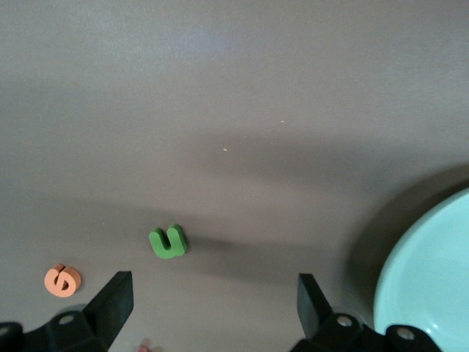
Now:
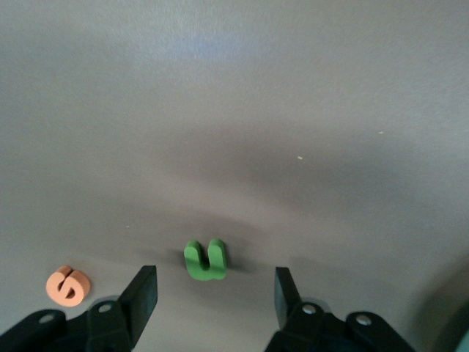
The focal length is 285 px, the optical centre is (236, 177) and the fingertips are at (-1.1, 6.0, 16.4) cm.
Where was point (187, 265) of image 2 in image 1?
[153, 247]
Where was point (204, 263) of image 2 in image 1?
[167, 244]
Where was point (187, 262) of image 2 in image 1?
[152, 245]
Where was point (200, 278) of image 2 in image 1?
[165, 256]
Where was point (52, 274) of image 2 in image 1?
[48, 271]
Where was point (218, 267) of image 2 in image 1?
[177, 246]
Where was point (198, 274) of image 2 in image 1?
[163, 254]
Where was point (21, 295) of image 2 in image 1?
[25, 293]
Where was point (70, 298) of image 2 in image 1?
[65, 290]
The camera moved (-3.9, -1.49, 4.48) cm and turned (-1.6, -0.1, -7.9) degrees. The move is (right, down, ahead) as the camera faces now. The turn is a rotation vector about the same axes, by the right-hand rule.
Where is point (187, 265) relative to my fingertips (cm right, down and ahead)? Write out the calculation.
Match in image 1: (153, 247)
Lens distortion: small
Without the rotation = (153, 247) rotated by (1.6, 0.1, 7.9) degrees = (146, 227)
Shift in x = 146 - 187 = -41 px
Pixels from centre = 146 - 236 = -90 px
Depth = (focal length * move right - pixels from centre * move ahead) / shift = (285 * (-3.9) - (-90) * 4.48) / (-41) = (-1111.5 - (-403.2)) / (-41) = -708.3 / (-41) = 17.3 cm
Right of the camera = (x - centre x) * depth / focal length = (187 - 236) * 17.3 / 285 = -3.0 cm
Down from the camera = (y - centre y) * depth / focal length = (265 - 177) * 17.3 / 285 = 5.3 cm
From the fingertips = (right, down, depth) - fingertips = (-3.0, 5.3, 17.3) - (-1.1, 6.0, 16.4) = (-1.9, -0.7, 0.9) cm
Between the fingers? maybe
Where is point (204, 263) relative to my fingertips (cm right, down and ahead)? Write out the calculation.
Match in image 1: (167, 244)
Lens distortion: small
Without the rotation = (167, 244) rotated by (1.6, 0.1, 7.9) degrees = (160, 226)
Shift in x = 160 - 204 = -44 px
Pixels from centre = 160 - 236 = -76 px
Depth = (focal length * move right - pixels from centre * move ahead) / shift = (285 * (-3.9) - (-76) * 4.48) / (-44) = (-1111.5 - (-340.48)) / (-44) = -771.02 / (-44) = 17.5 cm
Right of the camera = (x - centre x) * depth / focal length = (204 - 236) * 17.5 / 285 = -2.0 cm
Down from the camera = (y - centre y) * depth / focal length = (263 - 177) * 17.5 / 285 = 5.3 cm
From the fingertips = (right, down, depth) - fingertips = (-2.0, 5.3, 17.5) - (-1.1, 6.0, 16.4) = (-0.9, -0.7, 1.1) cm
Between the fingers? maybe
